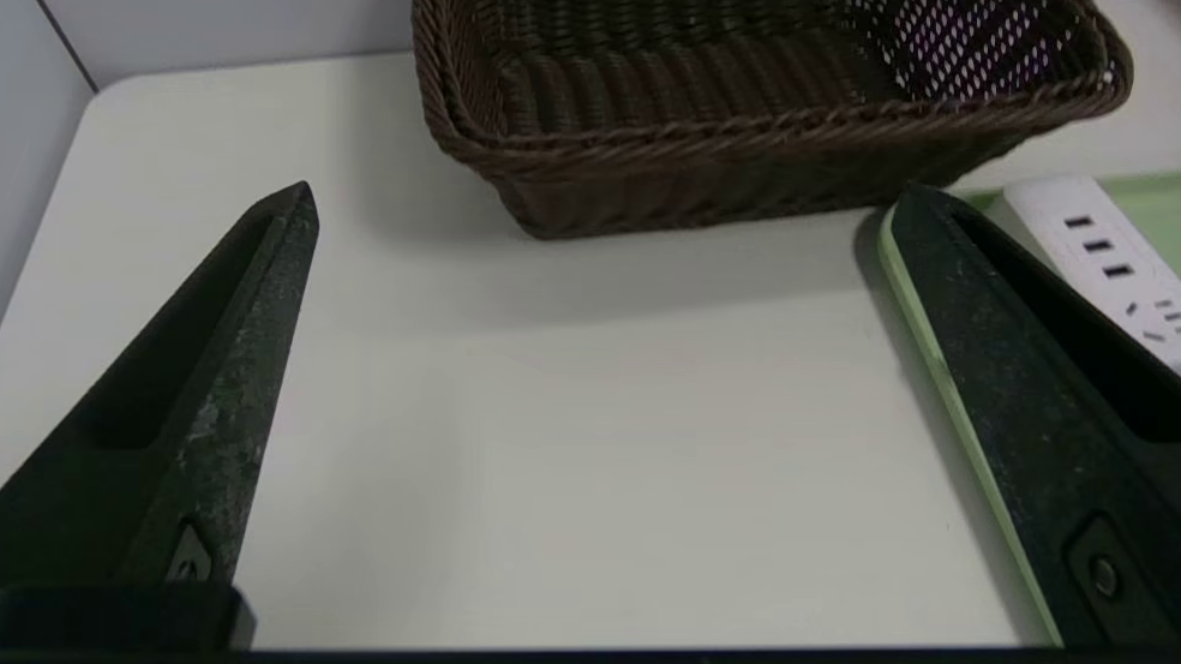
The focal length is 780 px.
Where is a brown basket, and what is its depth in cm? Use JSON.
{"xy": [753, 39], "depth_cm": 47.1}
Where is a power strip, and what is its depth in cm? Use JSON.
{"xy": [1056, 213], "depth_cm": 35.2}
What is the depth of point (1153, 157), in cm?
41.4
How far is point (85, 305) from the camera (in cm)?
38.1
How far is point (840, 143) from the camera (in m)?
0.303
